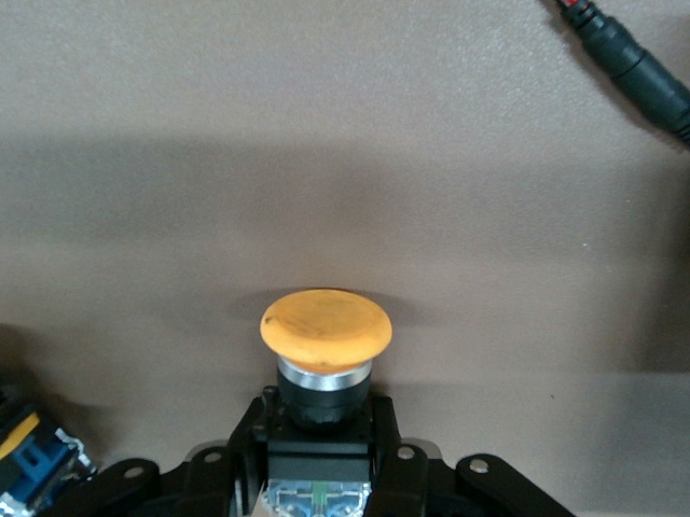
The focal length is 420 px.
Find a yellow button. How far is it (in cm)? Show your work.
Pixel: (327, 331)
Endpoints: (261, 331), (391, 331)
Span in pixels = 391 - 261 = 130 px
True span: about 3.9 cm
Distance = focal length * true span / span in pixels = 420 * 3.9 / 130 = 12.6 cm
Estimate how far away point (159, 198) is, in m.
0.130
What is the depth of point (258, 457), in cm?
13.5
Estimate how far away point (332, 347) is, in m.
0.116
